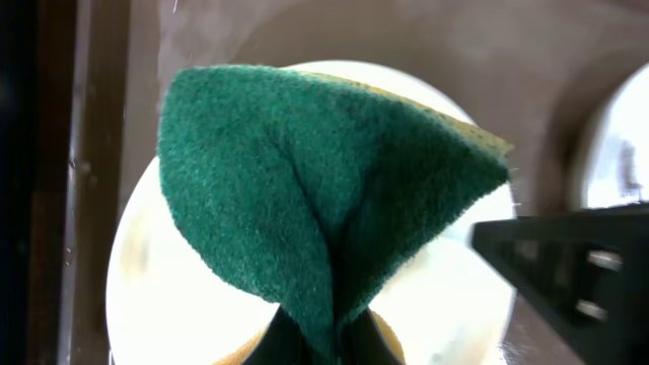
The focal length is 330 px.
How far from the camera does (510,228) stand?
15.5 centimetres

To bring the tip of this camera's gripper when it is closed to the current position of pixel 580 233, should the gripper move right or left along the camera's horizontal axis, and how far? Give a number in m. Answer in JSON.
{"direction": "right", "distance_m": 0.100}

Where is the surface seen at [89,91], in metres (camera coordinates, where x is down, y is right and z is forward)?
(-0.036, -0.093, 0.129)

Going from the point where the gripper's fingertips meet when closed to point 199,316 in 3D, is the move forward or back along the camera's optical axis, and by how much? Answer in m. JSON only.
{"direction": "forward", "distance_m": 0.049}

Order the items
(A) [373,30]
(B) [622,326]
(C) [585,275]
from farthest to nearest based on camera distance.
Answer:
(A) [373,30]
(C) [585,275]
(B) [622,326]

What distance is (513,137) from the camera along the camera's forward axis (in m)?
0.195

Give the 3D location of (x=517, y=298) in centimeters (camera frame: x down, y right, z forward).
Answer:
(7.1, 11.9, 20.2)

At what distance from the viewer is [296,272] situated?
71mm

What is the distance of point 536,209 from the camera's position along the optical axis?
20.3cm

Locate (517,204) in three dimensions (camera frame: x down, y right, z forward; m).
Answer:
(0.013, 0.117, 0.198)

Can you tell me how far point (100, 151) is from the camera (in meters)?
0.131

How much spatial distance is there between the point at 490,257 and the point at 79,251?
0.599ft

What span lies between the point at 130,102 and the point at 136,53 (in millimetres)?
21

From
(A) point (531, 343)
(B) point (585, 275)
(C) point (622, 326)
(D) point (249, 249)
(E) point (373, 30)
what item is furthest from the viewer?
(A) point (531, 343)

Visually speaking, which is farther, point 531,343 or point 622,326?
point 531,343

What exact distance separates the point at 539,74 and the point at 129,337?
0.257 metres

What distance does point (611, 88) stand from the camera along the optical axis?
0.218 m

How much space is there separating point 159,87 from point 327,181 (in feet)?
0.332

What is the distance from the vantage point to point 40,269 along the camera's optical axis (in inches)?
4.93

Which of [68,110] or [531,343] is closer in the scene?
[68,110]

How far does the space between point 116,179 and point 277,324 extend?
0.340ft

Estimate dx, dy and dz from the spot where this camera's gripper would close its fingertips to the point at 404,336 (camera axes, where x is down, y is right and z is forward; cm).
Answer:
(4.8, 4.3, 8.0)

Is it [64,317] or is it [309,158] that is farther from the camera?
[64,317]

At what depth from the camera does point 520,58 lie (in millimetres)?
194

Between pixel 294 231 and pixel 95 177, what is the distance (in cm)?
10.3

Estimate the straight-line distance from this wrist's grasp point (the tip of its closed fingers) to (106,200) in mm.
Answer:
99

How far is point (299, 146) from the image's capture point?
0.243 ft
